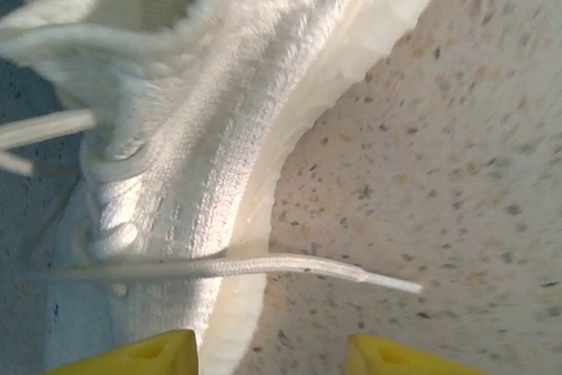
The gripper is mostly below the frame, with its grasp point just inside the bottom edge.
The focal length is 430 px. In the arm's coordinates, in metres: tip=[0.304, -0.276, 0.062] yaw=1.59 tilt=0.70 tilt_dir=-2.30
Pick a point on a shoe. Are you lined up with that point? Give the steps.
Shoe: pixel (204, 48)
Going straight down, the gripper lands at: (355, 307)
Error right in the picture ~ -0.005 m
Error up in the picture ~ 0.063 m
Picture right, in the arm's axes = (cos(yaw), sin(yaw)) = (cos(1.59), sin(1.59)) = (-0.019, 1.000)
Picture up, in the arm's axes = (-sin(yaw), cos(yaw)) = (-1.000, -0.019)
Move = error right * picture right + error up * picture up = -0.005 * (-0.019, 1.000) + 0.063 * (-1.000, -0.019) = (-0.063, -0.006) m
New position = tip + move = (0.304, -0.276) + (-0.063, -0.006) = (0.241, -0.282) m
Distance to move = sqrt((-0.063)**2 + (-0.006)**2) = 0.063 m
Lined up (within 0.02 m)? 0.063 >= 0.02, so no
